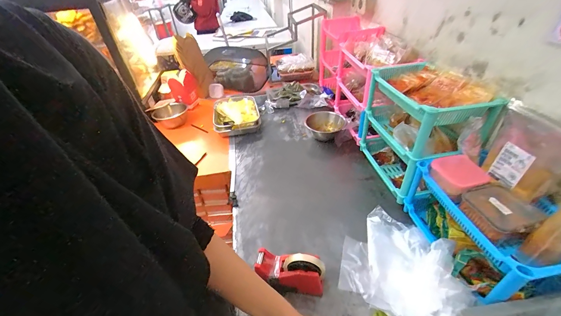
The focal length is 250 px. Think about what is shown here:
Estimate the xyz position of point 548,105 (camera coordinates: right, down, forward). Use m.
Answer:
(0.543, -0.105, 0.503)

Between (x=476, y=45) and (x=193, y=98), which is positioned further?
(x=193, y=98)

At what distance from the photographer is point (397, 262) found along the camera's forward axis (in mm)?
633

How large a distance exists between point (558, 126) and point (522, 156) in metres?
0.075

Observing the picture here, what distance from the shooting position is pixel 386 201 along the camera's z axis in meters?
0.779

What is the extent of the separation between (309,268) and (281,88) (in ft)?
4.131

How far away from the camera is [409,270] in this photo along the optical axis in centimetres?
61.2

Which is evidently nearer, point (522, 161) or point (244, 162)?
point (522, 161)

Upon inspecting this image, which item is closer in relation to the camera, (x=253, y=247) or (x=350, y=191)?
(x=253, y=247)

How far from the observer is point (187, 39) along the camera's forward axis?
4.862ft

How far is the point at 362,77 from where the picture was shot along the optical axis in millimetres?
988

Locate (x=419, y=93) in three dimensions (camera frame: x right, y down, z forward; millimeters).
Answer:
(411, -189, 737)

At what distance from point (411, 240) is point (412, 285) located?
0.124 meters

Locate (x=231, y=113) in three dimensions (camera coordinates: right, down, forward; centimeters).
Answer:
(-25.3, -22.9, 128.7)

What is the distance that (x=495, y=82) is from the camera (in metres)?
0.592

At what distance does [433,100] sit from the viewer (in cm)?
68.1

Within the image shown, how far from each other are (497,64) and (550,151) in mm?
249

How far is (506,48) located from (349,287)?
65.6 centimetres

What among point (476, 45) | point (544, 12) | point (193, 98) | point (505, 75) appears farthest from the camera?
point (193, 98)

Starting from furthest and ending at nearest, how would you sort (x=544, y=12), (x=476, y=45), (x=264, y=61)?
1. (x=264, y=61)
2. (x=476, y=45)
3. (x=544, y=12)

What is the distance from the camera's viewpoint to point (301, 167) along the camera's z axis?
101.2 centimetres

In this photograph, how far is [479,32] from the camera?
0.596 m

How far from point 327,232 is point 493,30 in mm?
635
